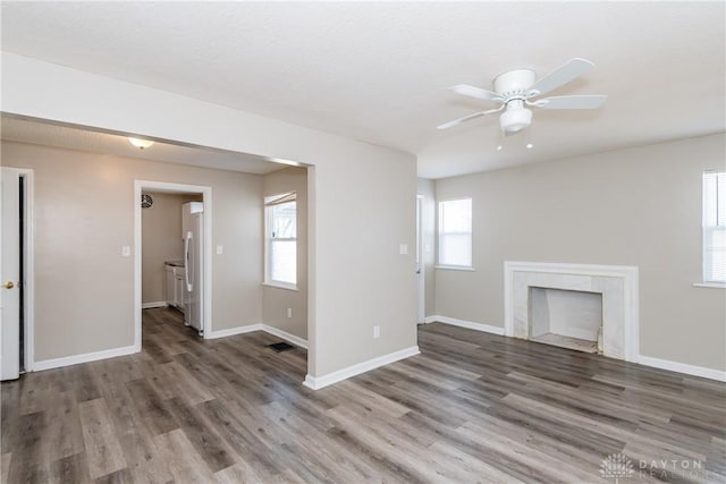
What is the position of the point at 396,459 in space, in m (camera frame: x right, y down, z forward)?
(0.21, 1.38, 2.28)

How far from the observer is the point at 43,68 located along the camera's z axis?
2074mm

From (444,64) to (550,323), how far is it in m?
4.44

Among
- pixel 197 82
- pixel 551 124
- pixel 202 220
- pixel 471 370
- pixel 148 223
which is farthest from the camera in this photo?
pixel 148 223

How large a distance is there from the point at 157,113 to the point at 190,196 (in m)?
5.16

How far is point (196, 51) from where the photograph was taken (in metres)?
1.97

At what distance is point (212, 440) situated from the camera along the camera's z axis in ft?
8.16

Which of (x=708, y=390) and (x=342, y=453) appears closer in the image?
(x=342, y=453)

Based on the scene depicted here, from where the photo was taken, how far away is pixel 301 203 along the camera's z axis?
4.73 meters

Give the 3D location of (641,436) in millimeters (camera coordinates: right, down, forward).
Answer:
(1950, 1367, 2521)

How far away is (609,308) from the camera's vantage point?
4227 mm

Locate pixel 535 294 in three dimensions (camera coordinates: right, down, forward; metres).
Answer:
(2.45, 0.74, 5.10)

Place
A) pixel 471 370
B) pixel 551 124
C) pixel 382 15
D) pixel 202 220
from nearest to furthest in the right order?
pixel 382 15 < pixel 551 124 < pixel 471 370 < pixel 202 220

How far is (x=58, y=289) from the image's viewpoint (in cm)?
395

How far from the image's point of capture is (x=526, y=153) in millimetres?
4281

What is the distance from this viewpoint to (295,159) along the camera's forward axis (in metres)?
3.24

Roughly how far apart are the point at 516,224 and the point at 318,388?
351 cm

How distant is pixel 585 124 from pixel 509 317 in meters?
2.88

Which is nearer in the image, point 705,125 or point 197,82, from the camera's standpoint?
point 197,82

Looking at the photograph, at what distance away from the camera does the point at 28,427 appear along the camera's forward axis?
263 centimetres

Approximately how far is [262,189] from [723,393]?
5746 mm

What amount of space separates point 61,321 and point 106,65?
3203mm

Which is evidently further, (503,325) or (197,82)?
(503,325)
